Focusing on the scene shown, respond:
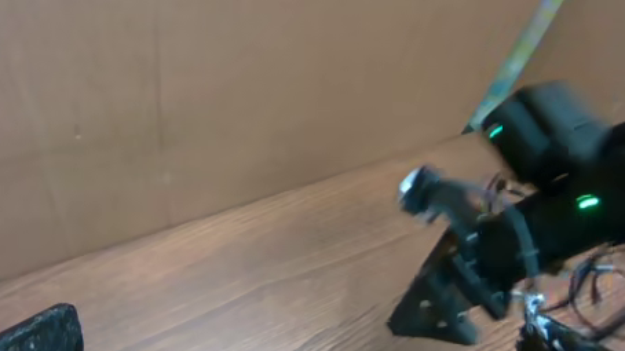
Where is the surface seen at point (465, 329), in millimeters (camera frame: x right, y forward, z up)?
(122, 359, -123)

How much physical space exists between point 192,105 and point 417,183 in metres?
0.32

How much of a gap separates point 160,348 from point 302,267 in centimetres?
23.8

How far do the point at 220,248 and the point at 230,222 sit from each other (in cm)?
5.4

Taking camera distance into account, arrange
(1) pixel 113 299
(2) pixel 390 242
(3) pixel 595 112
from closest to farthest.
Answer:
1. (1) pixel 113 299
2. (2) pixel 390 242
3. (3) pixel 595 112

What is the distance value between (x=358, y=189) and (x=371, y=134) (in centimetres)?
10.6

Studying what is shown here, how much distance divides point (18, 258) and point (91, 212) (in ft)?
0.37

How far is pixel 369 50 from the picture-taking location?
675mm

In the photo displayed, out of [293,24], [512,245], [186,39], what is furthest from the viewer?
[293,24]

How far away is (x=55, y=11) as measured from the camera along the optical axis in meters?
0.42

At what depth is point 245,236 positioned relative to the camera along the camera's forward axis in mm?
738

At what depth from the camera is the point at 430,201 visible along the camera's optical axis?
391mm

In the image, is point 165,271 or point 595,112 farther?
point 595,112

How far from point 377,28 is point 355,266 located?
1.222ft

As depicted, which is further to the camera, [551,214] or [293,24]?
[293,24]

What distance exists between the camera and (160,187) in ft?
2.14

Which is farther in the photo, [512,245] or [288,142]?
[288,142]

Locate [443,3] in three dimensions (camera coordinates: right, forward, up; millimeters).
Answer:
(200, 683, 263)

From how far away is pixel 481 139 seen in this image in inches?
40.30

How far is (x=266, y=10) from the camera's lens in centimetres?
53.6

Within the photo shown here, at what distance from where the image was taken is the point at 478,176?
3.083 feet

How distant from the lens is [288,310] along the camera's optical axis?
2.163 feet

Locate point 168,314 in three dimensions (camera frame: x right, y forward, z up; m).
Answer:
(-0.202, 0.624, -0.195)
